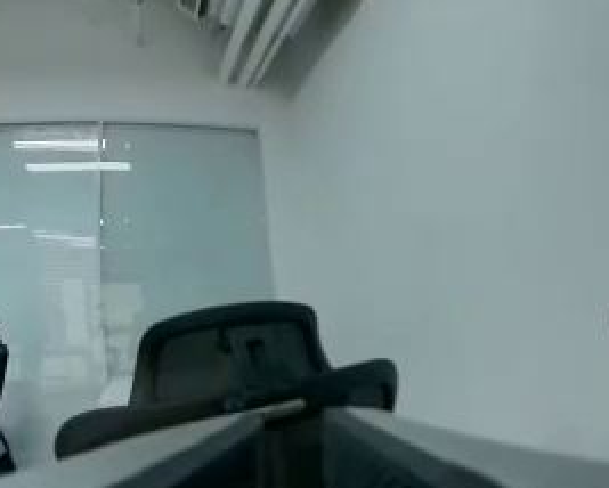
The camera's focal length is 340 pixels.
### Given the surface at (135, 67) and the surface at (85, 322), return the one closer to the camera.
the surface at (85, 322)

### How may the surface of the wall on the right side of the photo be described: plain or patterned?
Plain

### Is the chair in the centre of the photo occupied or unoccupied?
Unoccupied

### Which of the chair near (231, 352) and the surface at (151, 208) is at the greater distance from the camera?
the surface at (151, 208)

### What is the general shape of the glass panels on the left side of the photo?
Rectangular

